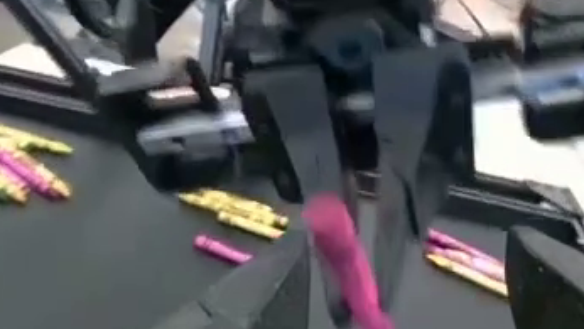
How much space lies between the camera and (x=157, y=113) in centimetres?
21.0

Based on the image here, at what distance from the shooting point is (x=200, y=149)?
0.694 ft

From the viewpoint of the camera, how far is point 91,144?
0.57m

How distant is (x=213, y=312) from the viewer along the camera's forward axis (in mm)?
74

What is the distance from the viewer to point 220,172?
21.8cm

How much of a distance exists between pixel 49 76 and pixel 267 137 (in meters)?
0.54

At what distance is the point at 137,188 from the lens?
519 mm

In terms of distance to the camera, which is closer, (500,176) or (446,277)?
(446,277)

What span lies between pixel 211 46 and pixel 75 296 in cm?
154.4

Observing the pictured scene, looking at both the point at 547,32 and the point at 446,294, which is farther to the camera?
the point at 446,294

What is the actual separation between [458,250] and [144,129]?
37.0 centimetres

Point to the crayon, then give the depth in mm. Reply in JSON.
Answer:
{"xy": [353, 272], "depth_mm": 147}

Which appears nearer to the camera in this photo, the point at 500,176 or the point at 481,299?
the point at 481,299

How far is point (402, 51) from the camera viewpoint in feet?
0.56

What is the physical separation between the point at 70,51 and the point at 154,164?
40.9 cm

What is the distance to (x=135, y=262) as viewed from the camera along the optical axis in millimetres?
427

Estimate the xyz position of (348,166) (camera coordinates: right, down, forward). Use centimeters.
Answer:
(2.0, 0.1, 18.6)

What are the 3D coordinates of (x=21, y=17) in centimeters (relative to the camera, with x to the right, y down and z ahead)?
(-25.9, -14.2, 55.9)
